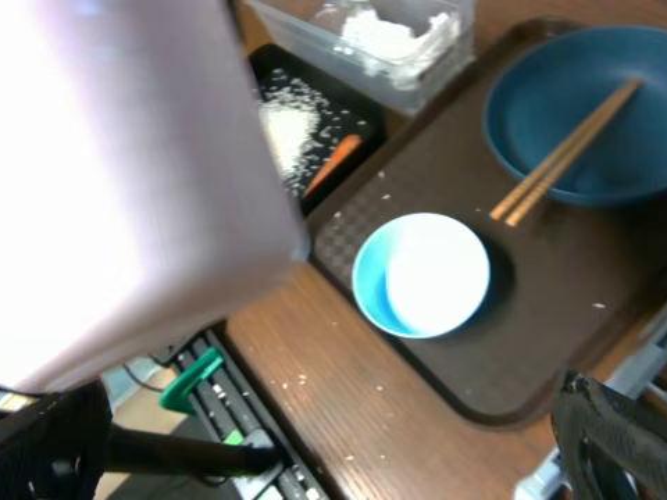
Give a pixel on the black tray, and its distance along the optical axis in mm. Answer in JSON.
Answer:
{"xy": [284, 125], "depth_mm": 628}

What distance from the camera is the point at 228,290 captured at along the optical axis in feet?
0.238

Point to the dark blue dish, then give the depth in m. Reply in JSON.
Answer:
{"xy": [659, 139], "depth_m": 0.425}

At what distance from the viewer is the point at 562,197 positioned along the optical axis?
15.78 inches

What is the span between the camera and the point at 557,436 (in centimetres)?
9.2

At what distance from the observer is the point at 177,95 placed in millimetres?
69

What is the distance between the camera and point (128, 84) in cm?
6.4

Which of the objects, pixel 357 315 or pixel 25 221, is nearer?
pixel 25 221

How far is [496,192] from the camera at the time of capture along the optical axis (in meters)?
0.466

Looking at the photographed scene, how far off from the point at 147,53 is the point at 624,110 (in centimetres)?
51.0

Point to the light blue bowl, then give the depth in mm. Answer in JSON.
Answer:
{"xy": [421, 272], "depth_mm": 452}

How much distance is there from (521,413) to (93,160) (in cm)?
38.8

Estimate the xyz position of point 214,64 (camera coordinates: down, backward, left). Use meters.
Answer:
(-0.032, -0.076, 0.020)

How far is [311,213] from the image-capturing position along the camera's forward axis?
52.7cm

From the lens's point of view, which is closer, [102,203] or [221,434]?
[102,203]

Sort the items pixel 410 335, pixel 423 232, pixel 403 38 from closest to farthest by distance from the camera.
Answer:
pixel 410 335
pixel 423 232
pixel 403 38

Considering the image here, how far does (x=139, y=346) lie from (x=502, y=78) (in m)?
0.490

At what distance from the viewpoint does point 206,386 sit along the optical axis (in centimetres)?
47.2

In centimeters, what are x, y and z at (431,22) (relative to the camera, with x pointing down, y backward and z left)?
(-27.6, -54.7, -11.9)

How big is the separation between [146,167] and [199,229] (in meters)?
0.012

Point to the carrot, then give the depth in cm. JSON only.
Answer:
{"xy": [332, 164], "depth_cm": 52.5}
